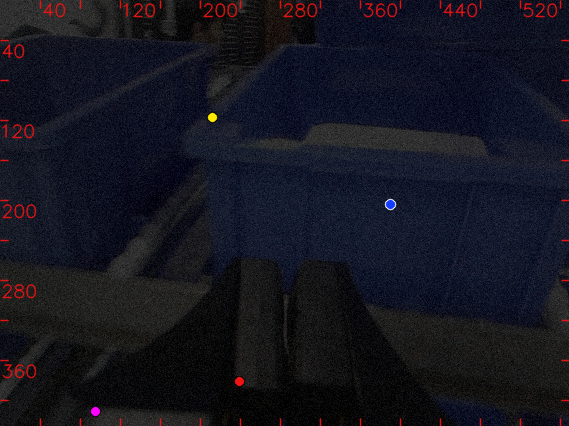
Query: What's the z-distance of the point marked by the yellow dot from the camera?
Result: 17.1 inches or so.
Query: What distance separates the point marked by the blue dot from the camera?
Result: Close to 15.2 inches.
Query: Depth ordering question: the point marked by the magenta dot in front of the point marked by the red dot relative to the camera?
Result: Yes.
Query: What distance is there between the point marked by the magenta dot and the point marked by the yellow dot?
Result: That's roughly 15.4 inches.
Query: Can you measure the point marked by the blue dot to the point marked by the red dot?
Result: Around 12.8 inches, point to point.
